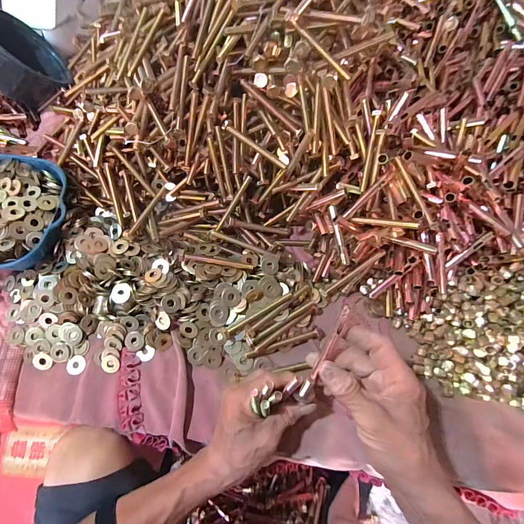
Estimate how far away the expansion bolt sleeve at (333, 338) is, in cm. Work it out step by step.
Opposite edges: (350, 308), (313, 381)
Physical size ≈ 8.2 cm
Size in the image = √((350 - 313)² + (381 - 308)²) = 82 px
Focal length ≈ 320 px
Depth = focal length × physical size / size in the image = 320 × 8.2 / 82 = 32.0 cm
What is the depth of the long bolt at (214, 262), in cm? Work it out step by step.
Opposite edges: (182, 256), (254, 267)
Physical size ≈ 10.3 cm
Size in the image = √((254 - 182)² + (267 - 256)²) = 73 px
Depth = focal length × physical size / size in the image = 320 × 10.3 / 73 = 45.2 cm
